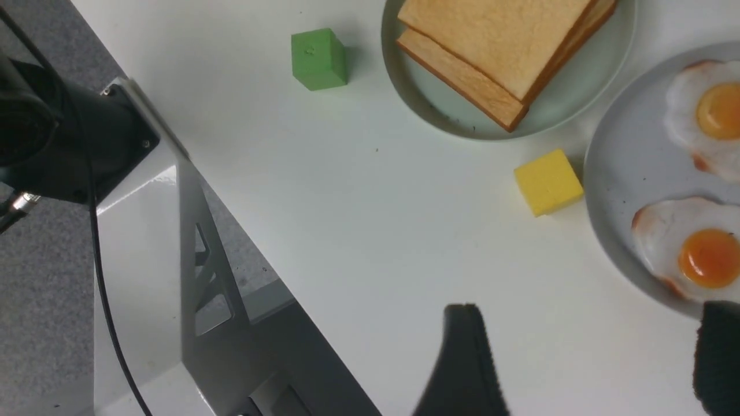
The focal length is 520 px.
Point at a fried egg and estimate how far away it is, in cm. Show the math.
Pixel: (684, 229)
Endpoints: (685, 199), (685, 298)
Size in pixels = 298 − 199 = 99 px
True size ≈ 6.6 cm
Depth = focal length × true size / size in pixels = 520 × 6.6 / 99 = 34.7 cm
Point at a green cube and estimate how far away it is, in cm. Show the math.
Pixel: (319, 65)
Endpoints: (313, 30), (323, 88)
Size in pixels = √((323 − 313)² + (88 − 30)²) = 59 px
True size ≈ 4.6 cm
Depth = focal length × true size / size in pixels = 520 × 4.6 / 59 = 40.5 cm
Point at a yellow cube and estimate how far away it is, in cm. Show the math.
Pixel: (551, 188)
Endpoints: (536, 159), (560, 208)
Size in pixels = √((560 − 536)² + (208 − 159)²) = 55 px
True size ≈ 3.7 cm
Depth = focal length × true size / size in pixels = 520 × 3.7 / 55 = 35.0 cm
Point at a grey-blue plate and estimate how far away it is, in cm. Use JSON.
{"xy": [640, 172], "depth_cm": 36.8}
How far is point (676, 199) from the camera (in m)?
0.36
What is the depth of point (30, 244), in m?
1.50
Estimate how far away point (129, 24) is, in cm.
52.6
